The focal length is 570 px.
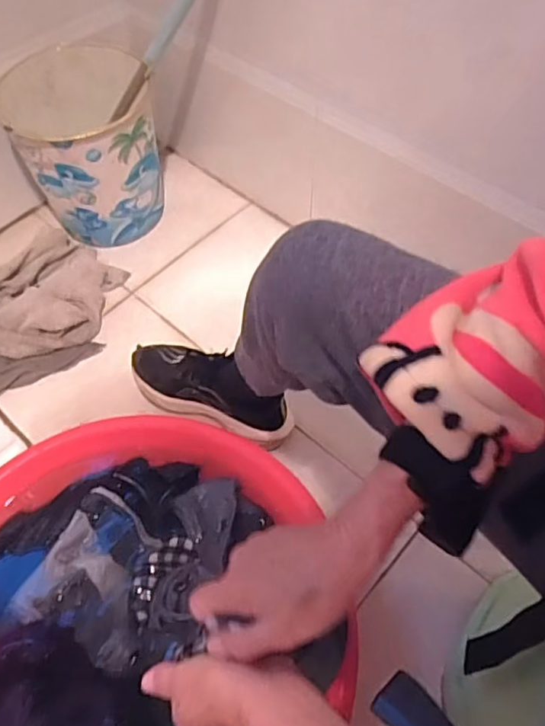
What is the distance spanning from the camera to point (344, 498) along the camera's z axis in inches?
32.44

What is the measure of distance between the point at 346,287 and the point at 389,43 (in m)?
0.47

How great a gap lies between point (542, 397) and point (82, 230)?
90.8cm

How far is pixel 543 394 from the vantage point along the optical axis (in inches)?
13.96

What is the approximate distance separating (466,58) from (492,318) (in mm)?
468

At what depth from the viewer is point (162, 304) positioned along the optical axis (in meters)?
1.02

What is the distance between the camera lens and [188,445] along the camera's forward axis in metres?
0.72

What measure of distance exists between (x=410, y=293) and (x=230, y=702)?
292 mm

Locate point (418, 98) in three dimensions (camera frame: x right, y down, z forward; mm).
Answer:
(191, -348, 742)

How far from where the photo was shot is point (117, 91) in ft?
3.52

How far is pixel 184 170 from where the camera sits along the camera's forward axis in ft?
4.01

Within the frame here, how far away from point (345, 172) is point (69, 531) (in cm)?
65.7

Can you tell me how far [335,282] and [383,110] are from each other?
0.48 metres

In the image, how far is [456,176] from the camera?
760mm

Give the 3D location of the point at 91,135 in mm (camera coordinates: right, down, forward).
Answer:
(-274, -346, 861)

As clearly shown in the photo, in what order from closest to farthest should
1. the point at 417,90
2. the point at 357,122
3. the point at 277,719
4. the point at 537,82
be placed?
the point at 277,719, the point at 537,82, the point at 417,90, the point at 357,122

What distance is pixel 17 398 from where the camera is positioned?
926mm

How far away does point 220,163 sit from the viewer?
1.15 meters

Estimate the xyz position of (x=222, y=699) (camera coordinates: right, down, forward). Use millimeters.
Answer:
(-31, 209, 362)

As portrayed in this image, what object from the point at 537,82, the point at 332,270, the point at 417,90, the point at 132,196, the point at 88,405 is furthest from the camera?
the point at 132,196

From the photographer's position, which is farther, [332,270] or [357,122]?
[357,122]

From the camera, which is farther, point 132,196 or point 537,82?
point 132,196

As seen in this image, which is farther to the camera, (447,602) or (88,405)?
(88,405)
